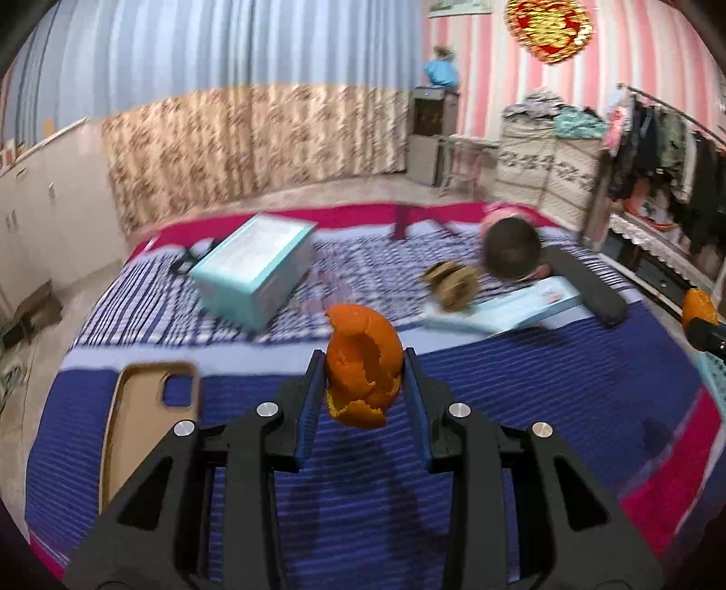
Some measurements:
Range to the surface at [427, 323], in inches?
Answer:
8.9 inches
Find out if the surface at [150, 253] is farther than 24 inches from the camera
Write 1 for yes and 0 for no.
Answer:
0
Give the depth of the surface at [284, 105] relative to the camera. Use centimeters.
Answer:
182.1 centimeters
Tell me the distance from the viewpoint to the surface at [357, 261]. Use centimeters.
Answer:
29.0 centimeters
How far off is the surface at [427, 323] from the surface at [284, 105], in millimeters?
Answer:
2282 millimeters
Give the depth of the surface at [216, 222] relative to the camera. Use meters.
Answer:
0.351 meters
